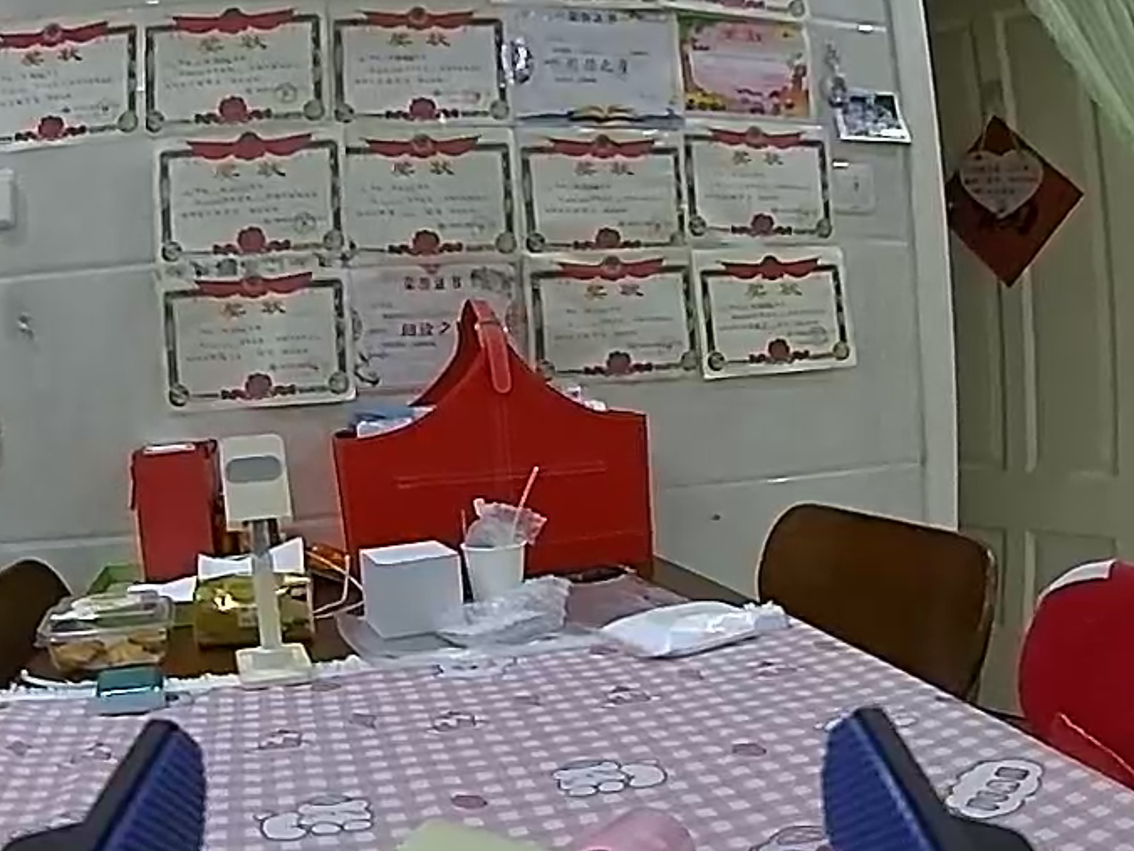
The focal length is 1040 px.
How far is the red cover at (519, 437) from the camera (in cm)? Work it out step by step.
Physical size ~ 42.0 cm
Edges: (336, 437), (646, 437)
Size in the image = 646 - 336 = 310 px
Distance from the camera = focal length * physical size / size in the image = 1040 * 42.0 / 310 = 140.9 cm
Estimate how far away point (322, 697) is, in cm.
92.8
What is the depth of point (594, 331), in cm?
160.5
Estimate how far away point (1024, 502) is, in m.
2.442
